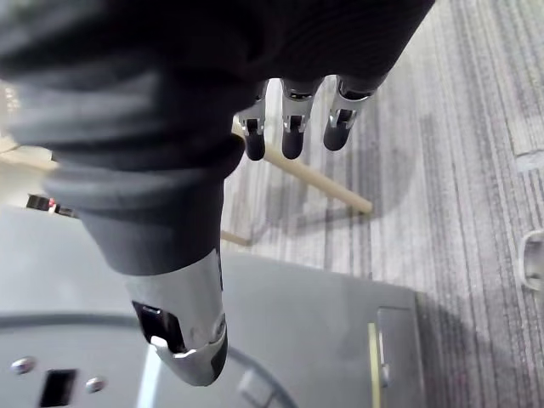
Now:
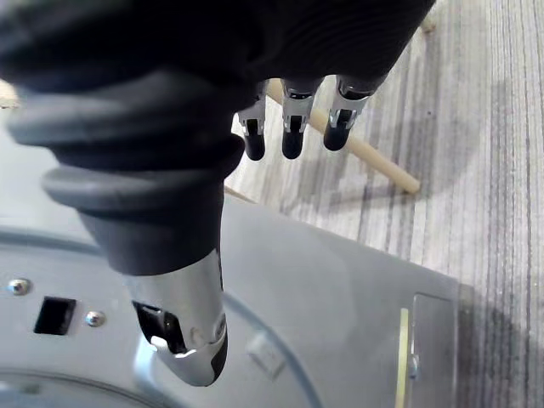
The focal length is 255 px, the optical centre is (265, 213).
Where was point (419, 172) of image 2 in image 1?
[370, 194]
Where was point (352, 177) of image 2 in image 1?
[314, 201]
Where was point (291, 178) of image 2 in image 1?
[259, 204]
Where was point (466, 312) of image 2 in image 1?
[423, 317]
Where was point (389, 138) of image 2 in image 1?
[342, 165]
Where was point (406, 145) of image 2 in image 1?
[357, 171]
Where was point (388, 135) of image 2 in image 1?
[341, 163]
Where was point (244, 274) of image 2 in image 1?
[229, 316]
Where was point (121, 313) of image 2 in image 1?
[121, 372]
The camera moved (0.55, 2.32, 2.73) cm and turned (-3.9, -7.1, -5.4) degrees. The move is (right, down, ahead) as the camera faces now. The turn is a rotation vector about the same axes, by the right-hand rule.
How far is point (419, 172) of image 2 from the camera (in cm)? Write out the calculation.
Match in image 1: (370, 194)
Lens distortion: small
With the camera's turn undone = (370, 194) rotated by (3.9, 7.1, 5.4) degrees = (412, 187)
Disparity in y = 187 - 172 = 15 px
Pixels from centre = 187 - 213 = -26 px
Depth = (focal length * move down - pixels from centre * move ahead) / disparity = (255 * 2.32 - (-26) * 2.73) / 15 = (591.6 - (-70.98)) / 15 = 662.58 / 15 = 44.2 cm
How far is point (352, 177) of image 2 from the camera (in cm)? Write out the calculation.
Match in image 1: (314, 201)
Lens distortion: small
With the camera's turn undone = (314, 201) rotated by (3.9, 7.1, 5.4) degrees = (350, 189)
Disparity in y = 189 - 177 = 12 px
Pixels from centre = 189 - 213 = -24 px
Depth = (focal length * move down - pixels from centre * move ahead) / disparity = (255 * 2.32 - (-24) * 2.73) / 12 = (591.6 - (-65.52)) / 12 = 657.12 / 12 = 54.8 cm
